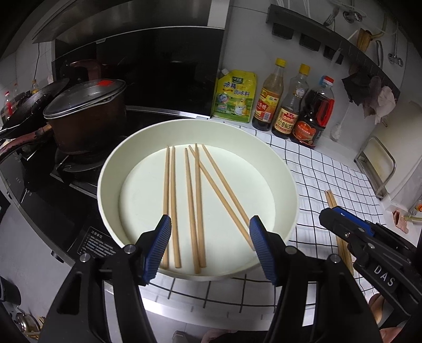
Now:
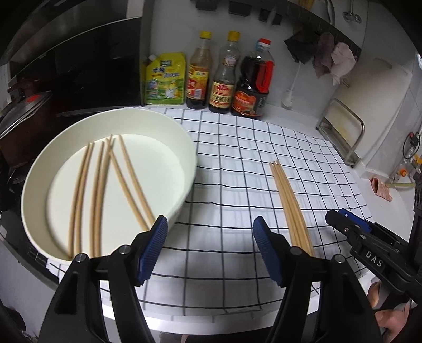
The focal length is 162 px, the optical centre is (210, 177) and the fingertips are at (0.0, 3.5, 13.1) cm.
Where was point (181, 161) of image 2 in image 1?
[269, 183]
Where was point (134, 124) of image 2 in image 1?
[220, 138]
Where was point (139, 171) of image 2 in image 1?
[234, 187]
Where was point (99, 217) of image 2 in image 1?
[201, 225]
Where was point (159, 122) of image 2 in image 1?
[248, 141]
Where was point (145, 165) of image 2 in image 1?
[237, 181]
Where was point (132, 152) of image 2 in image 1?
[221, 166]
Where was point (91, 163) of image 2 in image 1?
[177, 169]
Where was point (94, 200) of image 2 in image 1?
[191, 206]
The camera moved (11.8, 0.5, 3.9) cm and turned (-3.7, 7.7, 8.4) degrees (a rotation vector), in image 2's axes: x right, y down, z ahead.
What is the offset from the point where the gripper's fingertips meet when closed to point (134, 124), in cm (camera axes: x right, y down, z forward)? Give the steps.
Same point in image 1: (220, 138)
Lens distortion: too large to triangulate
Estimated depth ≈ 29.0 cm
Right of the camera ≈ -15.3 cm
Down from the camera ≈ -10.7 cm
From the fingertips = (right, down, depth) - fingertips = (-15.3, -10.7, 29.0) - (0.0, 3.5, 13.1) = (-15.3, -14.2, 15.9) cm
Would the fingertips close on that exact spot? no
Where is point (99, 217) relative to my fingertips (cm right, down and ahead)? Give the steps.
Same point in image 1: (201, 225)
Lens distortion: too large to triangulate
Estimated depth ≈ 17.8 cm
Right of the camera ≈ -15.1 cm
Down from the camera ≈ 5.5 cm
From the fingertips = (right, down, depth) - fingertips = (-15.1, 5.5, 17.8) - (0.0, 3.5, 13.1) = (-15.1, 2.0, 4.7) cm
Would the fingertips close on that exact spot? no
